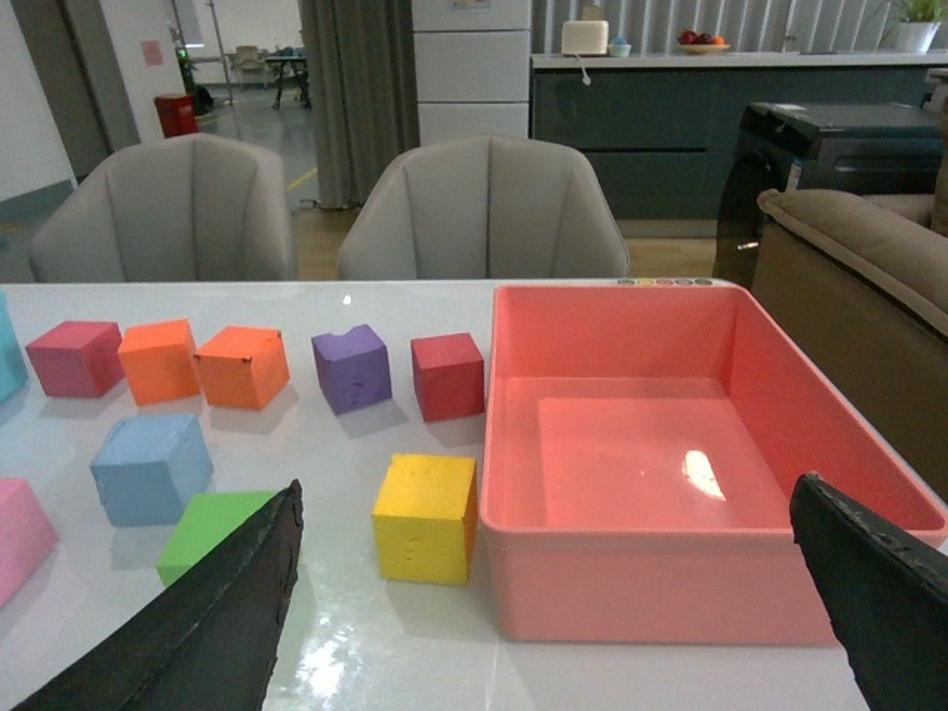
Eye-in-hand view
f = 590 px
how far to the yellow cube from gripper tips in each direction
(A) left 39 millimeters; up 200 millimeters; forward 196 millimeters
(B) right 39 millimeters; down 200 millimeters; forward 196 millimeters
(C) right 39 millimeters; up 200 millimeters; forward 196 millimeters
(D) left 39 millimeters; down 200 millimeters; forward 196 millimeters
(D)
